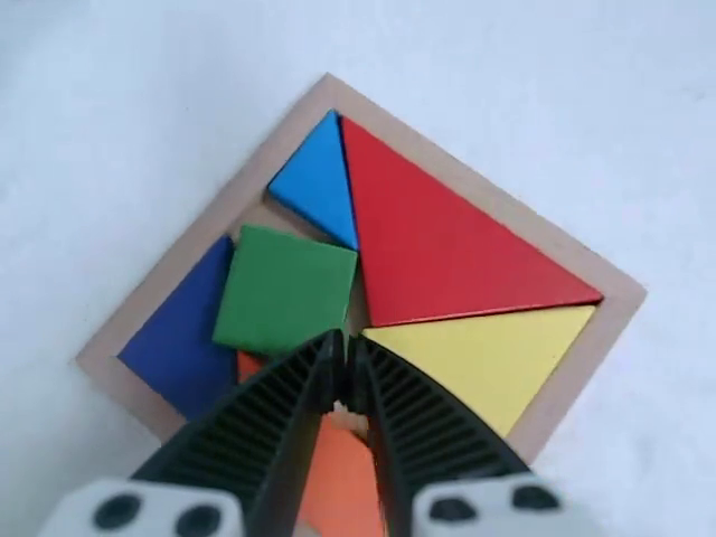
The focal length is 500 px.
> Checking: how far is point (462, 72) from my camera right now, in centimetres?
about 17.6 cm
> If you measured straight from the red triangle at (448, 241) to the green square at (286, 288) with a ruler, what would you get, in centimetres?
about 5.1 cm
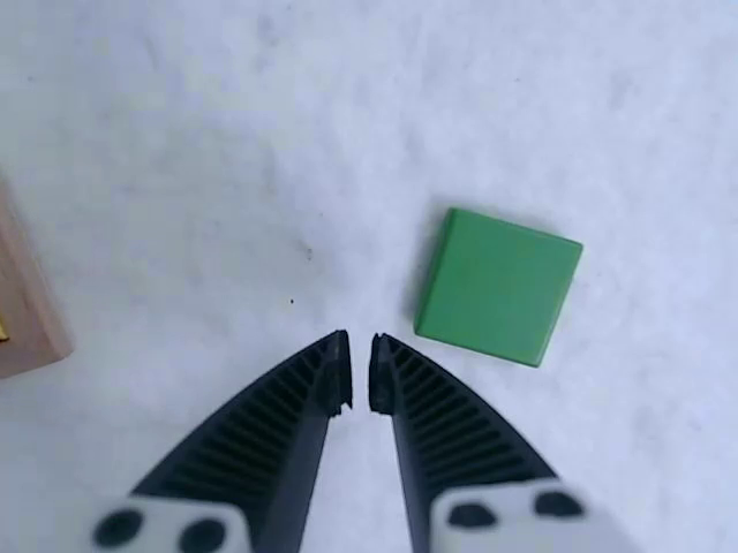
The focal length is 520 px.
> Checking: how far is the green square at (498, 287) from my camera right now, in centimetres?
about 13.8 cm
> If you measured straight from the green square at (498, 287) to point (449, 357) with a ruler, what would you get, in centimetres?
about 2.6 cm
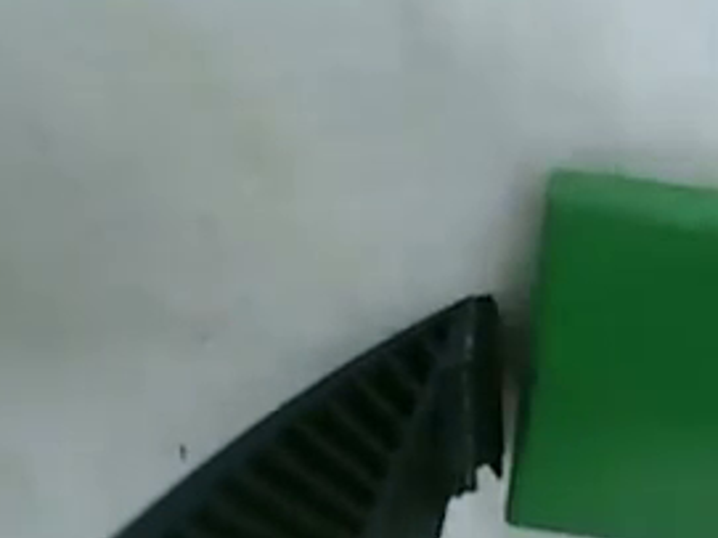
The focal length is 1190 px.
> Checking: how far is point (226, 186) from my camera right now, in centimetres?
about 12.3 cm
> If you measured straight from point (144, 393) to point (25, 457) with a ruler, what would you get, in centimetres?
about 1.5 cm
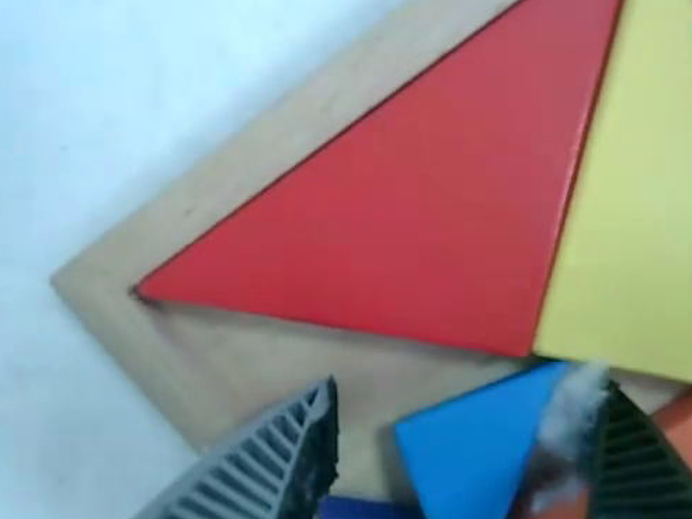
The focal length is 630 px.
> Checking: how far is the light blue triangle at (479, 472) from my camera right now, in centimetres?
about 11.5 cm
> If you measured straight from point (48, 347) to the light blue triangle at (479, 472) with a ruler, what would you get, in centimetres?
about 8.5 cm
